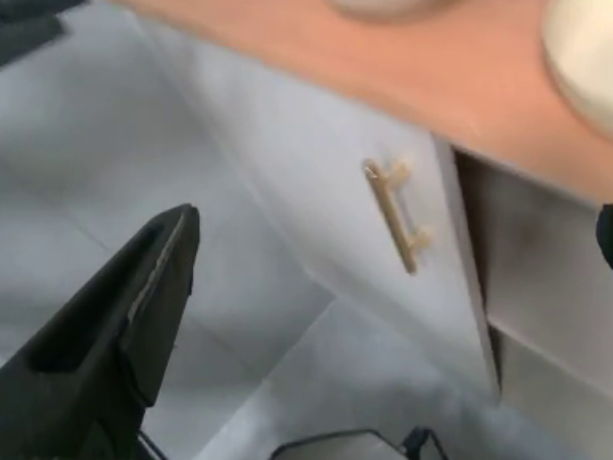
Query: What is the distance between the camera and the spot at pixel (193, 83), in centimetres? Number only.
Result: 61.3
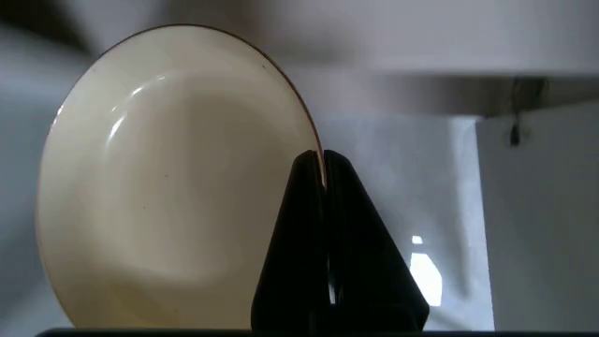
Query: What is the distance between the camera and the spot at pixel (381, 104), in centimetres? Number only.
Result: 44.4
